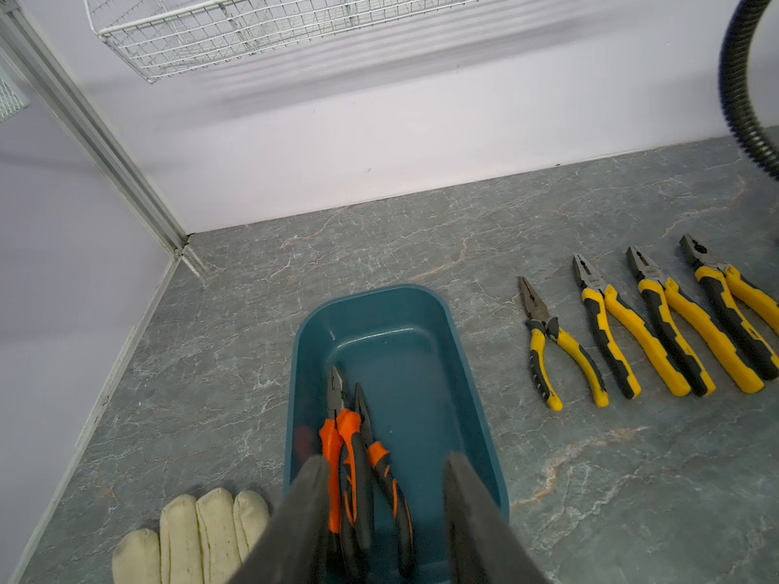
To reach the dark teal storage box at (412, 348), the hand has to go right.
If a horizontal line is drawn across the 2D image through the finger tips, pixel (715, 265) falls above it.
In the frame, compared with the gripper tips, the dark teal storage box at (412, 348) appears higher.
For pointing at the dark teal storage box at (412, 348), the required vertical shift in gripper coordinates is down.
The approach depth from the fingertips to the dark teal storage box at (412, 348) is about 0.25 m.
